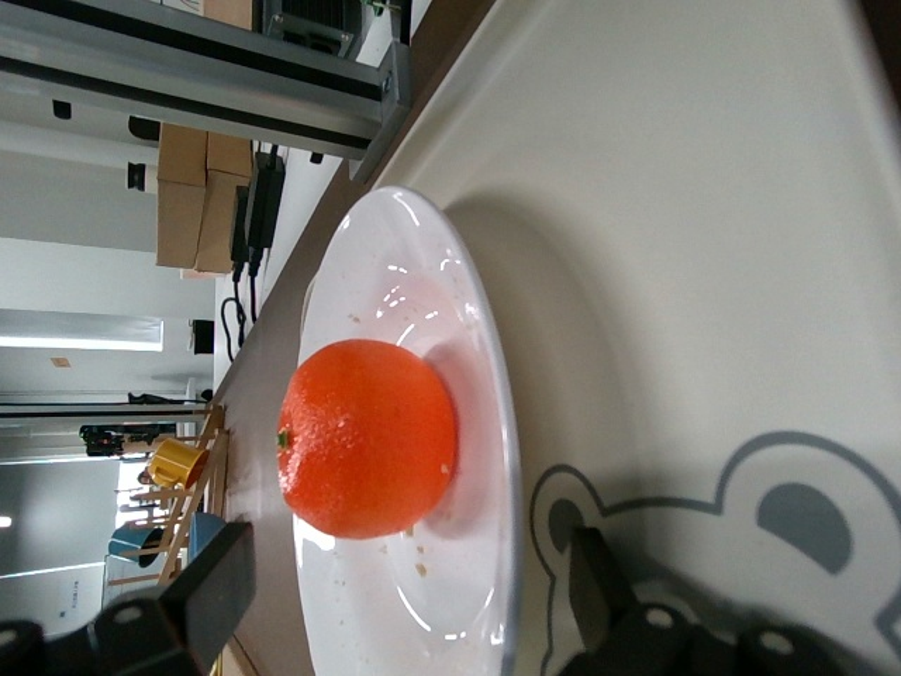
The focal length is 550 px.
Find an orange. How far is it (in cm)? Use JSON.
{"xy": [368, 426], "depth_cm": 17.8}
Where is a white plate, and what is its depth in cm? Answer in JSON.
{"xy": [424, 602], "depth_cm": 22.5}
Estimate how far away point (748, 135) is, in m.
0.115
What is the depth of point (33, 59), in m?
0.235
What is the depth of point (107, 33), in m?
0.241
